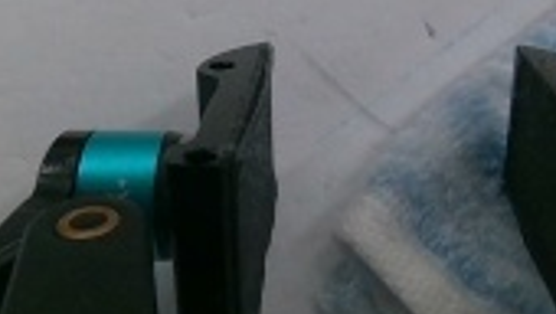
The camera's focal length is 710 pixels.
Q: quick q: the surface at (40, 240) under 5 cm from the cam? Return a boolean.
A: false
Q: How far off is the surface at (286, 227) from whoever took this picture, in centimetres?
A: 10.7 cm
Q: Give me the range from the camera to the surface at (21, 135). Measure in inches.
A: 4.3 in
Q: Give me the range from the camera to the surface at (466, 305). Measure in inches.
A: 3.7 in
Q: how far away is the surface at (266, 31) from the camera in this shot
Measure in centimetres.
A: 12.2 cm
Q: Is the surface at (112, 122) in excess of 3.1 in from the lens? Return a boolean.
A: true
